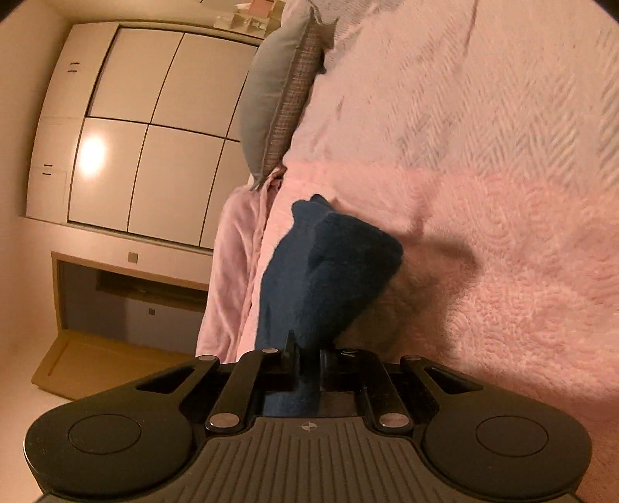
Give me the depth of the pink bedspread at column 522, row 252. No need to be exact. Answer: 91 mm
Give me the depth of the brown doorway at column 116, row 310. No need to be exact. Answer: 2603 mm
Give me the depth of the surface at column 395, row 88. No need to be exact. Answer: 191 mm
Give me the depth of the grey pillow at column 279, row 93. No need to be exact. Answer: 499 mm
Give me the depth of the surface at column 472, row 410. No need to be exact. Answer: 54 mm
Give me the depth of the surface at column 277, row 63. No need to be exact. Answer: 461 mm
In three-dimensional space, how far apart are the brown doorway at column 116, row 310 and the pink bedspread at column 522, row 252? No need to be exact. Answer: 3372 mm
Kindly provide the distance between the surface at column 200, row 178 and the surface at column 277, row 63. No need to be exact. Answer: 1572 mm
